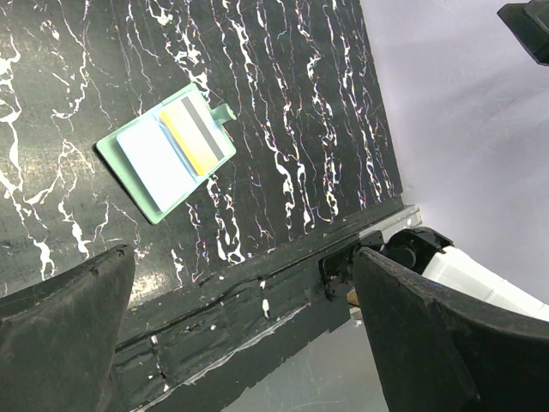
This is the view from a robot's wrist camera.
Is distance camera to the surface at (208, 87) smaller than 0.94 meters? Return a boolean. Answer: true
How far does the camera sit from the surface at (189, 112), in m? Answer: 0.438 meters
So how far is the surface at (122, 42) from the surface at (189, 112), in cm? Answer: 10.3 centimeters
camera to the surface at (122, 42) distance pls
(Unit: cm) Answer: 39.8 centimeters
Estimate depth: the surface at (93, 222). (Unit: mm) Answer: 352 millimeters
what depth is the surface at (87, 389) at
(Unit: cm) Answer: 10.2 centimeters
